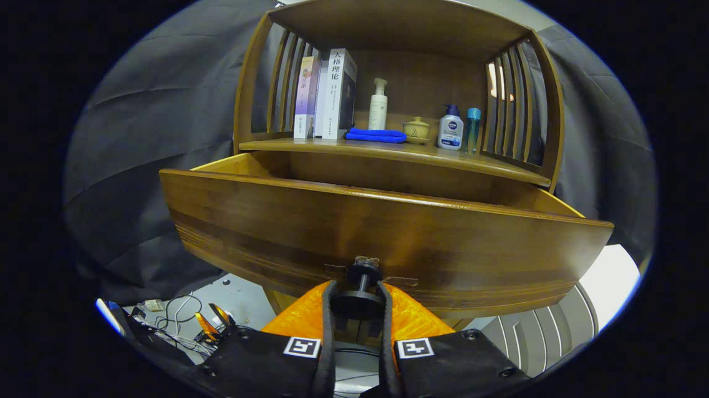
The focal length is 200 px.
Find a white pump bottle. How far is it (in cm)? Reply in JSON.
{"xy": [378, 105], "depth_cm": 44.8}
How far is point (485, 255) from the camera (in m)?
0.133
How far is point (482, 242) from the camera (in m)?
0.129
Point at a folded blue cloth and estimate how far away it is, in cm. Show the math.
Location: (376, 136)
Edges: (345, 133), (406, 137)
Span in the image = √((406 - 345)² + (137 - 133)²) = 61 px
Actual span ≈ 13.5 cm
Depth = focal length · actual span / span in the image = 200 · 13.5 / 61 = 44.3 cm
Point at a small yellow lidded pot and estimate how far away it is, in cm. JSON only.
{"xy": [416, 129], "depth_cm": 46.4}
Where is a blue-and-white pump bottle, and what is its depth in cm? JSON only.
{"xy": [451, 129], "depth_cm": 44.6}
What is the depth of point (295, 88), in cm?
38.9
